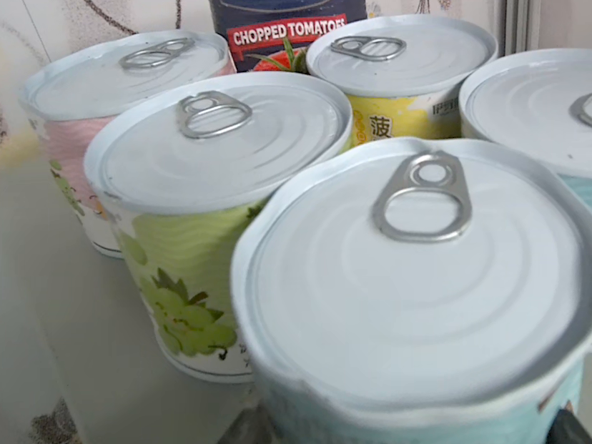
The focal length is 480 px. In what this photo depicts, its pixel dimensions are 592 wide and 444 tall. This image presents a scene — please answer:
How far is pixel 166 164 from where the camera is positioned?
140 millimetres

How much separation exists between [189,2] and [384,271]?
38.5 cm

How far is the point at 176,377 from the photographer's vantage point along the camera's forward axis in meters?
0.17

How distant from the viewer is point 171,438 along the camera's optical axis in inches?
5.96

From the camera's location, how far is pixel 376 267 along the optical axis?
9.4cm

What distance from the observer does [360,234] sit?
0.336ft

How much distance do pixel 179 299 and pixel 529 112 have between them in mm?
109

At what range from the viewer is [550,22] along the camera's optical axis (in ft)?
2.12

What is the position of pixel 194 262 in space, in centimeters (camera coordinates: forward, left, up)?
(13.2, 2.4, -0.8)

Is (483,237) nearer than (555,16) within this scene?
Yes

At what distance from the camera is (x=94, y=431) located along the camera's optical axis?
0.16m

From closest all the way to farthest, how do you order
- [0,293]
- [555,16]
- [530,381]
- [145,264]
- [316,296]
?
[530,381]
[316,296]
[145,264]
[0,293]
[555,16]

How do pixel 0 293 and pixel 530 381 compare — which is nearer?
pixel 530 381

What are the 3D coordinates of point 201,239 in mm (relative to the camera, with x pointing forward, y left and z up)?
(127, 21, -3)

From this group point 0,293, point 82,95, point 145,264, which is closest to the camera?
point 145,264

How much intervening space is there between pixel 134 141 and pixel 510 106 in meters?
0.11

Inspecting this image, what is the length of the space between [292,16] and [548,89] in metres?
0.11

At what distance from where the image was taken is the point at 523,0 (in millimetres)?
645

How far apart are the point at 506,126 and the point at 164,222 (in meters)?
0.09

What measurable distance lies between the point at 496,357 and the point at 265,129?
0.10 metres

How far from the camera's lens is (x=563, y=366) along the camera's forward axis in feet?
0.23

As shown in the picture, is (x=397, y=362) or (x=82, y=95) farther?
(x=82, y=95)

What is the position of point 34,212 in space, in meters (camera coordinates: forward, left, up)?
(0.255, 0.116, 0.007)
